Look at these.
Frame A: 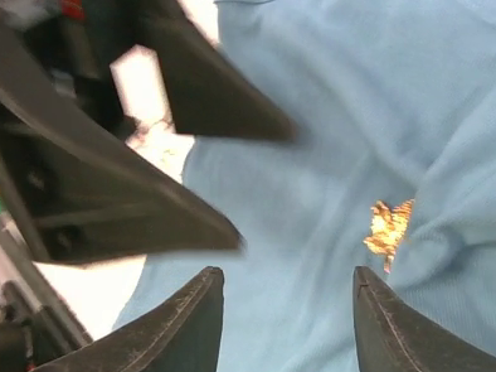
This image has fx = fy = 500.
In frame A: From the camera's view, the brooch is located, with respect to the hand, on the right.
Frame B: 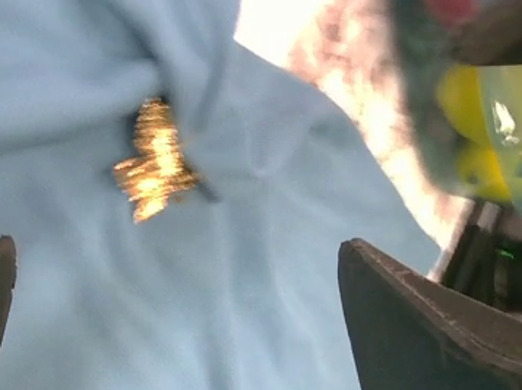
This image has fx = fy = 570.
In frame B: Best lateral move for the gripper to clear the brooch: right.
